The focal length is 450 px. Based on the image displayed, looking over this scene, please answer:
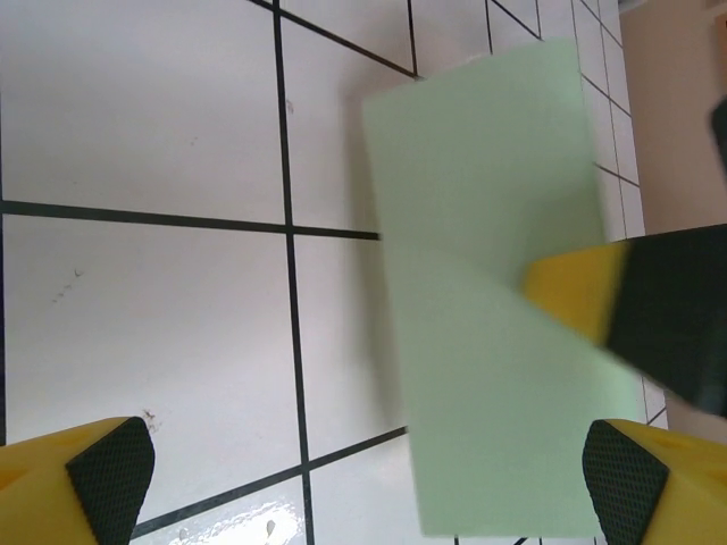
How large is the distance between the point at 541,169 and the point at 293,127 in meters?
0.11

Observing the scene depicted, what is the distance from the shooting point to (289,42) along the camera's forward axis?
203 mm

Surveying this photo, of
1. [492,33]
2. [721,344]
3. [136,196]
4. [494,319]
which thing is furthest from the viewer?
[492,33]

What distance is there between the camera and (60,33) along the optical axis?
139 mm

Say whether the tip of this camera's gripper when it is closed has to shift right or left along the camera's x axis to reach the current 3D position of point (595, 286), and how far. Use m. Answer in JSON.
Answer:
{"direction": "right", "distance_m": 0.075}

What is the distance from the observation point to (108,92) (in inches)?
5.79

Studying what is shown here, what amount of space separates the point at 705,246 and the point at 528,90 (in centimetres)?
8.6

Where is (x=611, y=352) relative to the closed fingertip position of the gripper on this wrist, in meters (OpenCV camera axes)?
(0.077, -0.010, 0.047)

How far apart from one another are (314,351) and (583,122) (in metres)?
0.14

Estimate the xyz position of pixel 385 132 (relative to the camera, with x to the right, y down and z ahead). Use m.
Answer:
(0.011, -0.065, 0.206)

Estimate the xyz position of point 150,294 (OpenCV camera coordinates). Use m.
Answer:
(-0.071, 0.007, 0.150)

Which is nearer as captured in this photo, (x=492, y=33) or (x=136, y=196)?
(x=136, y=196)

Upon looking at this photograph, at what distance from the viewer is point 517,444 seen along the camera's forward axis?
0.17 metres

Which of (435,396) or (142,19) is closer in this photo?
(142,19)

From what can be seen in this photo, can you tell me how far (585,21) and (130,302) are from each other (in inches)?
23.25

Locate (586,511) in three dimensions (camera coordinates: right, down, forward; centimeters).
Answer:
(8.4, 8.8, 16.6)

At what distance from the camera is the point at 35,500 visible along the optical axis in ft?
0.21

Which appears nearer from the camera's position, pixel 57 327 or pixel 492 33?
pixel 57 327

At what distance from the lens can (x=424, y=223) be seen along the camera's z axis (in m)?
0.19

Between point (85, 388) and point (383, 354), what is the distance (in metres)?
0.13

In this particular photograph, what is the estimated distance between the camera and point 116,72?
0.15m

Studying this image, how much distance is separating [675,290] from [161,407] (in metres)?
0.17

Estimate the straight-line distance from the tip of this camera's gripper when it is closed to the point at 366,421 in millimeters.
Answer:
124

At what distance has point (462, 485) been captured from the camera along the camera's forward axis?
18.7 cm

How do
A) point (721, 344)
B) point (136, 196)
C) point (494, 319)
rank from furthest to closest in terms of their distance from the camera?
point (494, 319), point (136, 196), point (721, 344)

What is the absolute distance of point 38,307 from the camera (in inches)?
5.03

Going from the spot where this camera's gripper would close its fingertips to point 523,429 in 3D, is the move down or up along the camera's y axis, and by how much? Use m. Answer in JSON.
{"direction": "down", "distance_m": 0.026}
